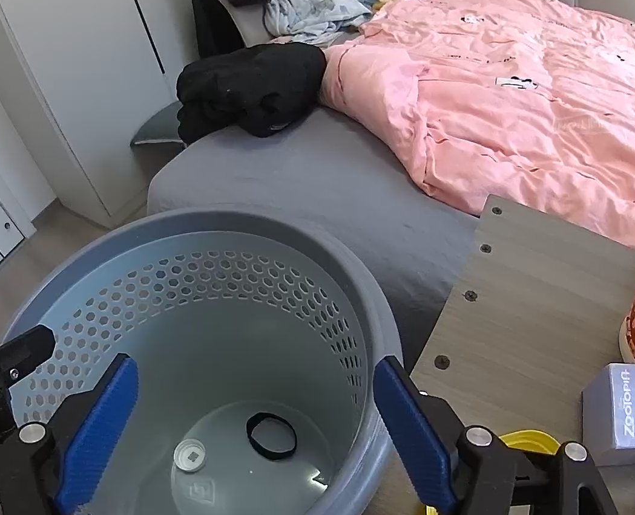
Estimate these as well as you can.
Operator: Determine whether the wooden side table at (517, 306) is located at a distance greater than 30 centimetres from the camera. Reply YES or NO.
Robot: NO.
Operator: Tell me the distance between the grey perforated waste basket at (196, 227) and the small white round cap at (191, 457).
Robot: Approximately 27.7 centimetres.
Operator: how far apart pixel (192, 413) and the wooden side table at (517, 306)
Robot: Approximately 36.8 centimetres.
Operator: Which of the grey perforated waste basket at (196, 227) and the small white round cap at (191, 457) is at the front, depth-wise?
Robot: The grey perforated waste basket.
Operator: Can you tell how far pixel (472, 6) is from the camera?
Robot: Approximately 122.5 centimetres.
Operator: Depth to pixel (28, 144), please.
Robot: Approximately 126.3 centimetres.
